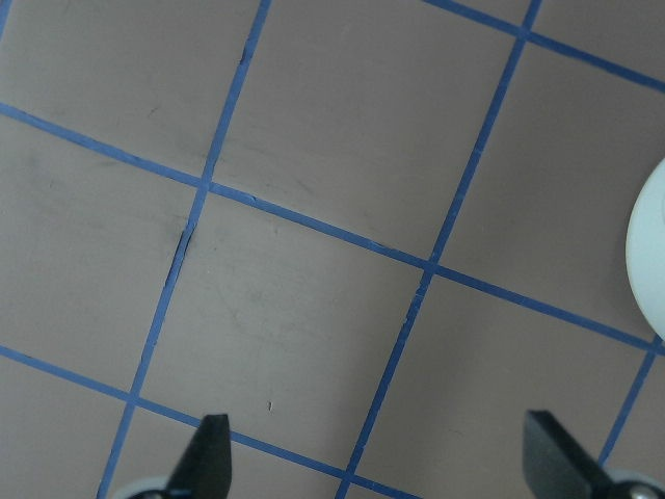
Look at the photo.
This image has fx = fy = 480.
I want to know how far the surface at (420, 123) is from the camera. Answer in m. 0.465 m.
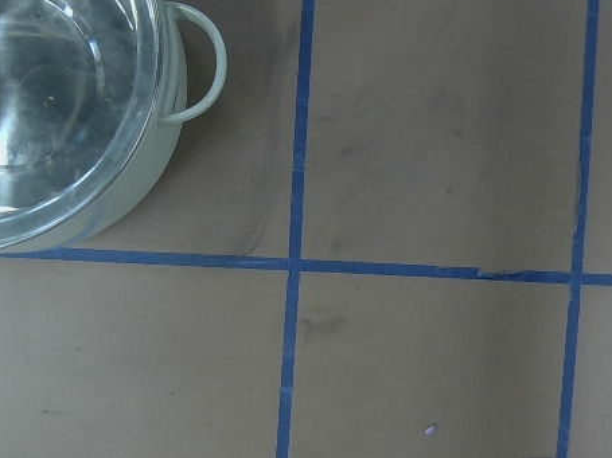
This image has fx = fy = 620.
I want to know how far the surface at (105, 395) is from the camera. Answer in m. 0.493 m.
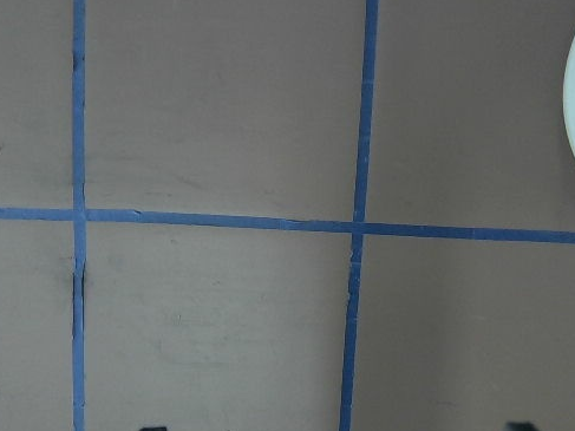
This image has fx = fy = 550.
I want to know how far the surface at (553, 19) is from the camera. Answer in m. 0.447 m.
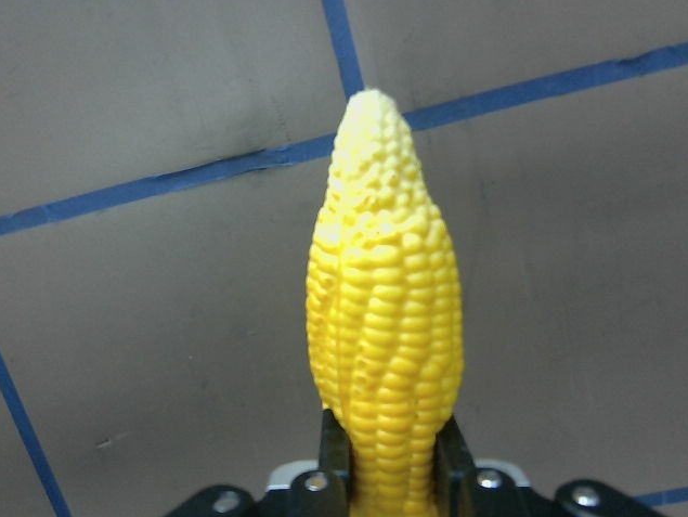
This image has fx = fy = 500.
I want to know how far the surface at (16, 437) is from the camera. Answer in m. 0.304 m.
